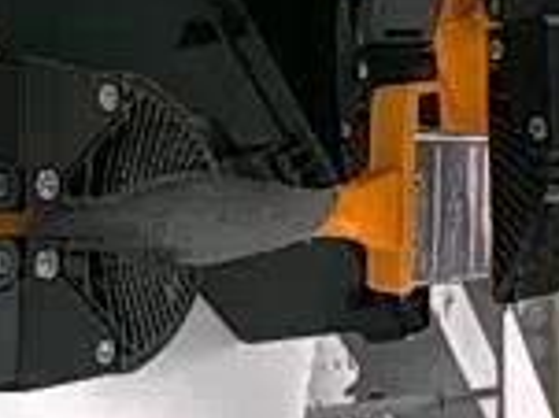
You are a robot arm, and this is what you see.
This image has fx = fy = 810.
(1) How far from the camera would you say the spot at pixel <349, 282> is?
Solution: About 54.4 centimetres from the camera.
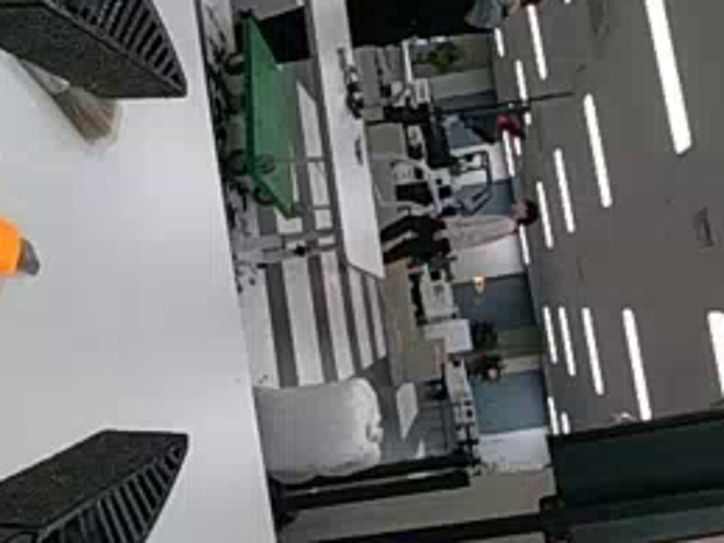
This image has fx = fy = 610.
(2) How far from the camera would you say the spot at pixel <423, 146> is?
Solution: About 970.3 centimetres from the camera.
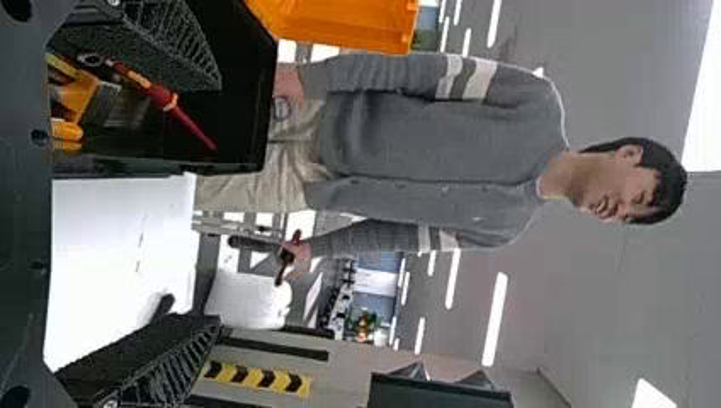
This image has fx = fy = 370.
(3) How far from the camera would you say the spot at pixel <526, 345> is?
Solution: About 353.9 centimetres from the camera.
